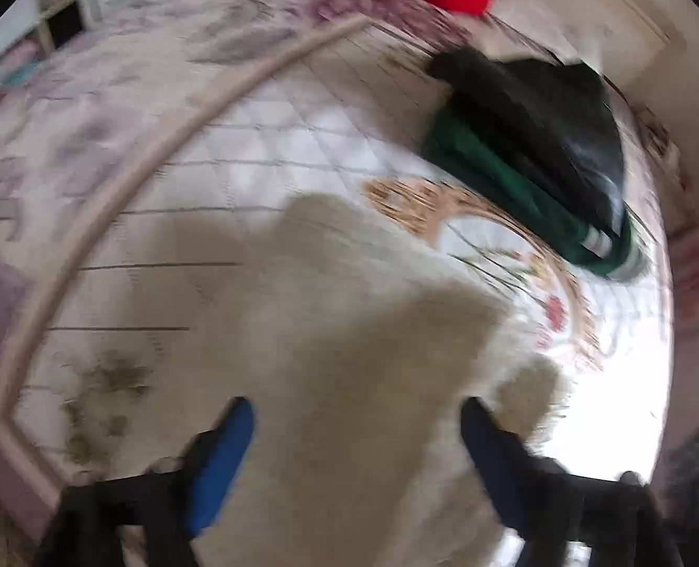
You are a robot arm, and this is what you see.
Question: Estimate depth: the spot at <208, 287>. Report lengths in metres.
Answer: It's roughly 0.253 metres from the lens.

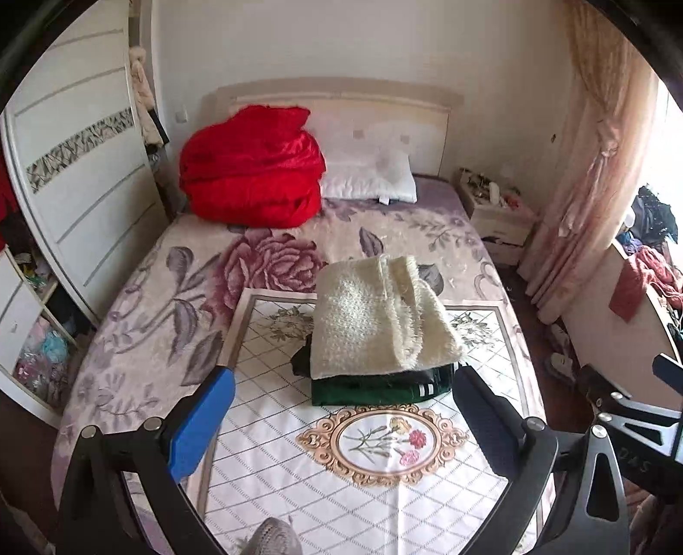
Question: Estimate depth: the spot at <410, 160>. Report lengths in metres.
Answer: It's roughly 1.483 metres from the lens.

